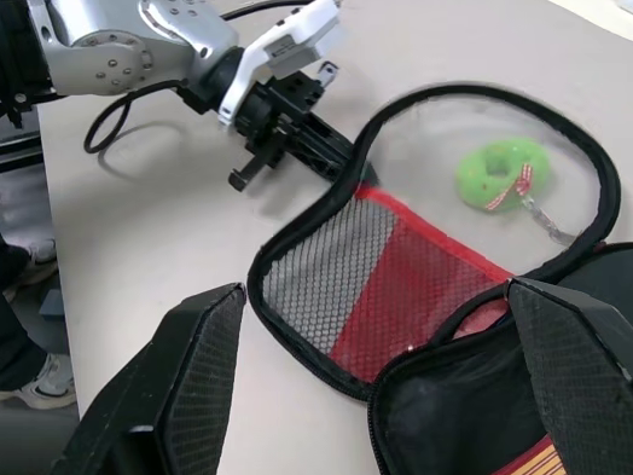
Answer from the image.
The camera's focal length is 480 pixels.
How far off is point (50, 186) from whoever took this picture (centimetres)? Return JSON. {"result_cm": 36.7}
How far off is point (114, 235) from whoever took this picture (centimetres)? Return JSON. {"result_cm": 33.9}
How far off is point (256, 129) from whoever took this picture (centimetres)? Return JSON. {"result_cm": 33.8}
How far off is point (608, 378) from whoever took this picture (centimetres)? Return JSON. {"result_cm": 6.7}
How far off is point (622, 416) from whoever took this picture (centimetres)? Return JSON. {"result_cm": 6.3}
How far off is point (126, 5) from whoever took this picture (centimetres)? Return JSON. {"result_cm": 30.0}
